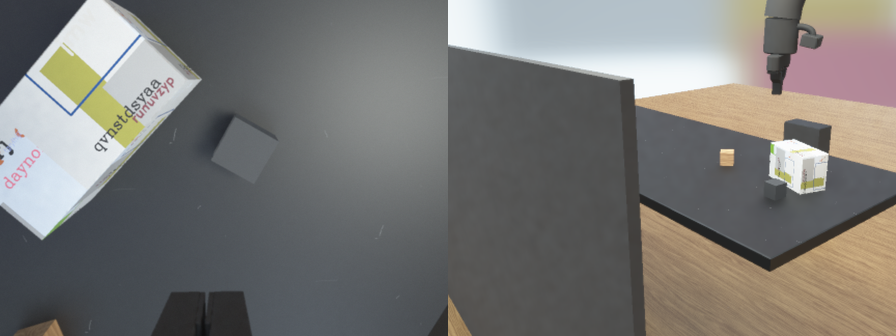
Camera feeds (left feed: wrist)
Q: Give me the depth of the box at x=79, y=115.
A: The depth is 0.25 meters.
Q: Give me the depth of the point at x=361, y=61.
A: The depth is 0.33 meters.
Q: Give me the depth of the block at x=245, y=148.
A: The depth is 0.31 meters.
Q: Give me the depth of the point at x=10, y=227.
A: The depth is 0.37 meters.
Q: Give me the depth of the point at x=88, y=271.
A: The depth is 0.38 meters.
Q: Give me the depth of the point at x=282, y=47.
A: The depth is 0.33 meters.
